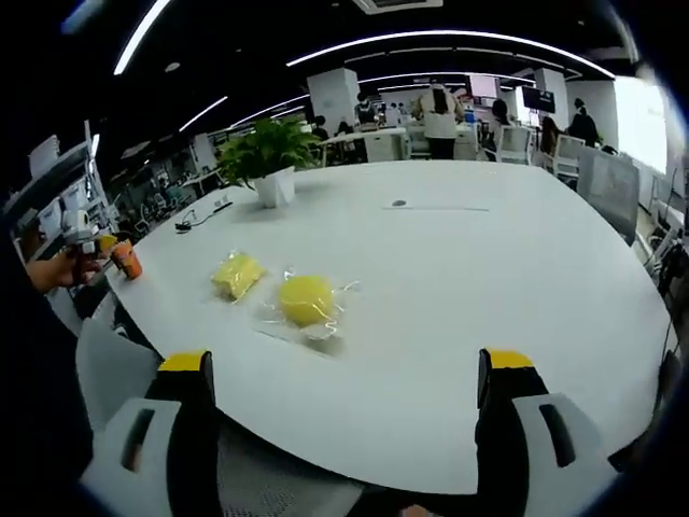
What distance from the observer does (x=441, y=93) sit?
74.38 inches

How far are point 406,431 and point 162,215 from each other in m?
6.49

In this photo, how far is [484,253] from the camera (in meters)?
0.36

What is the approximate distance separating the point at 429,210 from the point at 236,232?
587 millimetres

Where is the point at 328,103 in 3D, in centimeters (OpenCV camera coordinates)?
(-43.7, -377.9, 480.5)

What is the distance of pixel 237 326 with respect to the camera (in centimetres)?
33.1

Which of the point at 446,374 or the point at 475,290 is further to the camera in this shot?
the point at 475,290

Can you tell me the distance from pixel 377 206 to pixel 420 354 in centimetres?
45.4

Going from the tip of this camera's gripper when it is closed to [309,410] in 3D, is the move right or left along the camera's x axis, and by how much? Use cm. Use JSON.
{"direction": "left", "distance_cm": 5.2}

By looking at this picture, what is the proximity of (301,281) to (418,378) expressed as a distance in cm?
21.2

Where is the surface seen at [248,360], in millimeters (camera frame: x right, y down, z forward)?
(-138, 149, 273)

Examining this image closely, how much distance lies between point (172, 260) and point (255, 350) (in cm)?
61.1

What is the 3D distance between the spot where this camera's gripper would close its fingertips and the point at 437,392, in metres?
0.14

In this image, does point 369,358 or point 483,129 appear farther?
point 483,129

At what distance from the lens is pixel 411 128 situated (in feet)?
9.11

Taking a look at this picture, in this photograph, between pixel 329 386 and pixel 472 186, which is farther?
pixel 472 186

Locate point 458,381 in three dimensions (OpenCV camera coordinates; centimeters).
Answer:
(12.1, 13.9, 19.7)

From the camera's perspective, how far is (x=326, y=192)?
2.662 ft

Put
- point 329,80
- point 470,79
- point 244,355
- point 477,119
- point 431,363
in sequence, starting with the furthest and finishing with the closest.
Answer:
point 329,80, point 477,119, point 470,79, point 244,355, point 431,363

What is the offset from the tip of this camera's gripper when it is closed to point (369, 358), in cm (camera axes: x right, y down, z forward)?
(1.7, 6.9, 12.3)

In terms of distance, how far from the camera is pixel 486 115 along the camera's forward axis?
2.19m

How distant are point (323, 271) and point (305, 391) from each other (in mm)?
226

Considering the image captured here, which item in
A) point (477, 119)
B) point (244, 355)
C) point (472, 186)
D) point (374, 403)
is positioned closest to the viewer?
point (374, 403)

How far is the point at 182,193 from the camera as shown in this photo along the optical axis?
465.9 cm

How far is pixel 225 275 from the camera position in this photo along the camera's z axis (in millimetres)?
395

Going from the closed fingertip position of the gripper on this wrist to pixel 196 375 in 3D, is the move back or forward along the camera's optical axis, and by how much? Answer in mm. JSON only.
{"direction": "back", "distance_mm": 57}

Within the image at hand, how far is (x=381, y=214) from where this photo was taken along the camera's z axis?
56.6 centimetres
